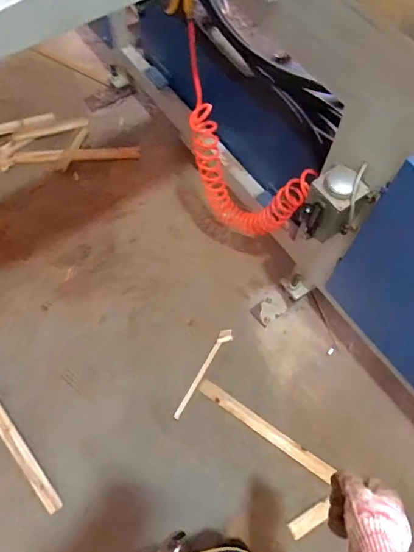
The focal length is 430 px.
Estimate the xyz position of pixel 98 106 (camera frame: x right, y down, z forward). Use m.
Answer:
(-0.421, -0.661, 1.694)

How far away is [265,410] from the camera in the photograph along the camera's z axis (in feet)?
4.24

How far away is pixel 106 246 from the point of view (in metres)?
1.48

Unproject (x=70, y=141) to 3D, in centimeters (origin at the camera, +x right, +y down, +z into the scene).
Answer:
(-50.9, -50.4, 162.5)

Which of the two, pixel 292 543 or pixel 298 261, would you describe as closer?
pixel 292 543

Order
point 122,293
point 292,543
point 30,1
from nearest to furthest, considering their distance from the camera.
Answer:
point 30,1, point 292,543, point 122,293

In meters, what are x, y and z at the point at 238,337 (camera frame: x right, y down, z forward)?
(0.097, 0.191, 1.341)

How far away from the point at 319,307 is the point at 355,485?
35.06 inches

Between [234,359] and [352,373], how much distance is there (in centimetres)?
34.8

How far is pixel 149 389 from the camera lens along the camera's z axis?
1.25m

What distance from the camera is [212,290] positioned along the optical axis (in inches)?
54.16

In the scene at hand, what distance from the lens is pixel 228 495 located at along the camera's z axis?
3.698ft

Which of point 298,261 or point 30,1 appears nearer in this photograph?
point 30,1

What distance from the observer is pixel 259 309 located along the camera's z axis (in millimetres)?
1368

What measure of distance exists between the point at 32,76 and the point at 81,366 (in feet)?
4.21

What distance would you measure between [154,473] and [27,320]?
0.60 meters

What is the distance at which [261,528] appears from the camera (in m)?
1.09

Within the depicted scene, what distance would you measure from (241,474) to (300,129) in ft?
3.07

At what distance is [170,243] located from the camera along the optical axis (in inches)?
58.64

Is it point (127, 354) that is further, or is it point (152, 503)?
point (127, 354)

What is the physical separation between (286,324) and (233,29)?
2.785 feet

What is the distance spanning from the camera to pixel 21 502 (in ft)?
3.64

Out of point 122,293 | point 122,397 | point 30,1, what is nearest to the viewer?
point 30,1
